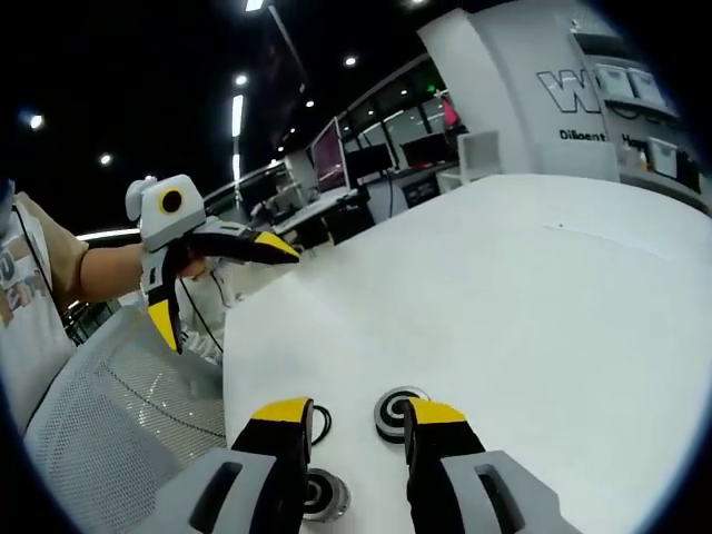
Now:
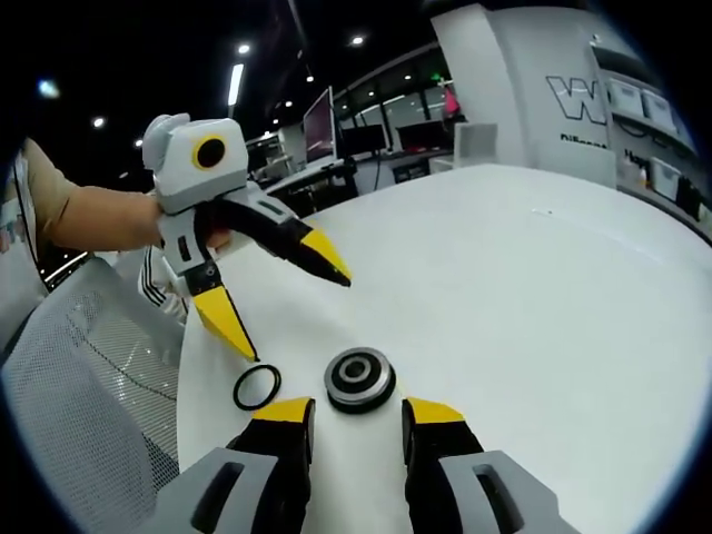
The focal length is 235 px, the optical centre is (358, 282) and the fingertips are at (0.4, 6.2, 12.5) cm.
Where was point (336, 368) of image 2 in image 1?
[384, 405]
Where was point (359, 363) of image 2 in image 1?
[403, 400]
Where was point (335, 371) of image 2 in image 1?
[383, 407]
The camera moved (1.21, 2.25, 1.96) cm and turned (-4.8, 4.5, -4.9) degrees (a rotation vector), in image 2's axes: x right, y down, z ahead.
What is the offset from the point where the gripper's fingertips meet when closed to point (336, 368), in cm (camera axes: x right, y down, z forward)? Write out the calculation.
In image 1: (384, 405)
Lens distortion: too large to triangulate
Depth ≈ 14.1 cm
Right of the camera ≈ -1.4 cm
Down from the camera ≈ 5.4 cm
From the fingertips = (right, down, depth) − fingertips = (-1.4, 5.4, 14.1) − (0.4, 6.2, 12.5) = (-1.8, -0.8, 1.6) cm
Between the fingers? no
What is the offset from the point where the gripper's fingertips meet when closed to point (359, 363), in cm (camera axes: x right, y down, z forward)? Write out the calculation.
In image 1: (403, 400)
Lens distortion: too large to triangulate
Depth ≈ 13.9 cm
Right of the camera ≈ 0.1 cm
Down from the camera ≈ 5.0 cm
From the fingertips = (right, down, depth) − fingertips = (0.1, 5.0, 13.9) − (0.4, 6.2, 12.5) = (-0.3, -1.2, 1.4) cm
Between the fingers? maybe
